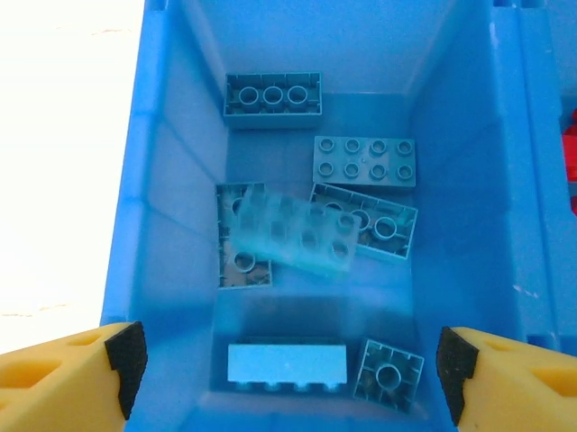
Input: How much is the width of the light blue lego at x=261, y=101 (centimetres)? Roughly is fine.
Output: 3 centimeters.
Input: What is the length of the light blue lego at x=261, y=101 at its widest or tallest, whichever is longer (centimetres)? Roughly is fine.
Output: 6 centimeters.
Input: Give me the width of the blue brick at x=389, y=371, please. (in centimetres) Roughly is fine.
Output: 3 centimeters.
